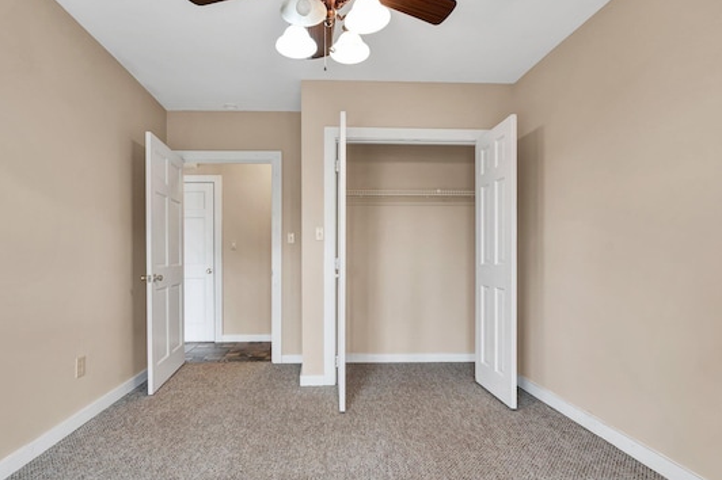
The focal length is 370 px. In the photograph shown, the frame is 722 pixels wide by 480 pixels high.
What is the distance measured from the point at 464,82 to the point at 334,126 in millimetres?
1143

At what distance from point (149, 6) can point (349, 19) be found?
1.36 meters

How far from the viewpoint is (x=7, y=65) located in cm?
172

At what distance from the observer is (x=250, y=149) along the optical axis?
3.68 metres

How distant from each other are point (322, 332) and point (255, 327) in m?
1.87

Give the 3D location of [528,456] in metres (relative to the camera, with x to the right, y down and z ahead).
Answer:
(0.87, 1.14, 1.97)

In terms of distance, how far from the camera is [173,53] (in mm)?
2616

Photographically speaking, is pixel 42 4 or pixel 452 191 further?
pixel 452 191

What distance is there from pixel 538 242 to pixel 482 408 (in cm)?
126

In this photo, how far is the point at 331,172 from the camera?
301 centimetres

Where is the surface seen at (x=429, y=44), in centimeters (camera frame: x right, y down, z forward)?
(45, -131, 264)

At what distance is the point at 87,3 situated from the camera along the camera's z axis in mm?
2080

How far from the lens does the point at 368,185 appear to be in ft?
12.2

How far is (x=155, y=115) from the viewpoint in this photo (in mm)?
3344

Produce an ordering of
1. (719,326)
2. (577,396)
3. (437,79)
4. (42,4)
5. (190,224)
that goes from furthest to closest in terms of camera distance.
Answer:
1. (190,224)
2. (437,79)
3. (577,396)
4. (42,4)
5. (719,326)

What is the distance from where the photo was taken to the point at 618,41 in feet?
7.27

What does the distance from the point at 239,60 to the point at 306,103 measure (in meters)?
0.59

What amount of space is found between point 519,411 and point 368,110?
2.50 m

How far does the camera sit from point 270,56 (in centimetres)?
269

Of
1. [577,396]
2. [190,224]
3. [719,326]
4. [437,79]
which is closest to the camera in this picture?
[719,326]

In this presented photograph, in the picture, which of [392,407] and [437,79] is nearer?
[392,407]

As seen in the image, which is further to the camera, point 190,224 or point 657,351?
point 190,224

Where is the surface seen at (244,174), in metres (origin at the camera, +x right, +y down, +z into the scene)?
(-1.46, -0.81, 4.60)
